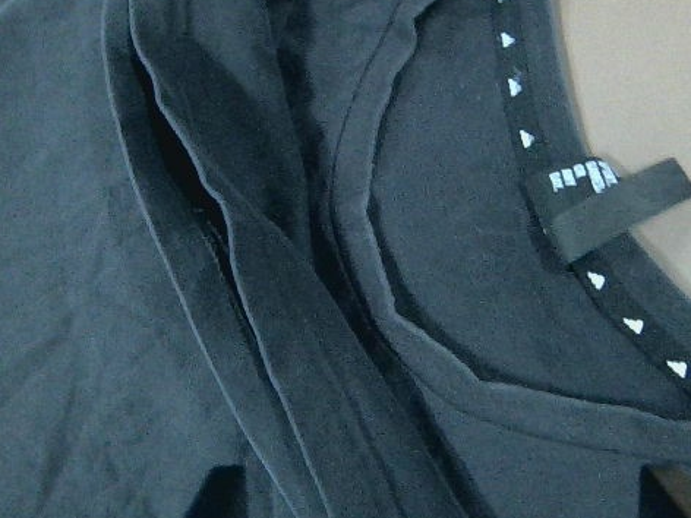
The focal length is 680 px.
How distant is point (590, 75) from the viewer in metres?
0.257

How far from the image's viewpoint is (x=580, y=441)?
21.8 cm

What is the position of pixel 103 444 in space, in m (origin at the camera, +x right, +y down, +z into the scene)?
(-0.098, 0.075, 0.284)

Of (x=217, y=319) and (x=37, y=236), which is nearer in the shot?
(x=217, y=319)

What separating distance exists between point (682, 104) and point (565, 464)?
5.33 inches

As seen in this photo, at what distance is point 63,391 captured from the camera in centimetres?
29.6

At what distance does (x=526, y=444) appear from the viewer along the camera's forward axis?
224 millimetres

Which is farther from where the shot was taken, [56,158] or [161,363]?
[56,158]

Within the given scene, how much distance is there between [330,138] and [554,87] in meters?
0.094

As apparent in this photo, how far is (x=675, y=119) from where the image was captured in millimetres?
239

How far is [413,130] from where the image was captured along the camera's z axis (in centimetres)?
27.2

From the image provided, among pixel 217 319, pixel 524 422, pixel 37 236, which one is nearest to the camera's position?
pixel 524 422

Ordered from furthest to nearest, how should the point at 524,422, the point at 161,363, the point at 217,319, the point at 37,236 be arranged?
1. the point at 37,236
2. the point at 161,363
3. the point at 217,319
4. the point at 524,422

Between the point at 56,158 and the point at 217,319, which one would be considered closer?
the point at 217,319

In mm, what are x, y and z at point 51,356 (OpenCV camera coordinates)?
(-126, 42, 301)

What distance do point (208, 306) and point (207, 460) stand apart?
6.2cm

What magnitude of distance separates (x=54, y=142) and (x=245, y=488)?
23.7cm

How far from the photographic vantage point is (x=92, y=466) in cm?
28.4

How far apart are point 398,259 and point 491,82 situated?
8.2 centimetres

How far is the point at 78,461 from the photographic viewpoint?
287 mm

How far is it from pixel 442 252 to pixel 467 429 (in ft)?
0.209

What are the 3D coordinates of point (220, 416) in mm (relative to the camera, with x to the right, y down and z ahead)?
(-48, 61, 269)

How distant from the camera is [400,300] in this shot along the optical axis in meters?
0.253
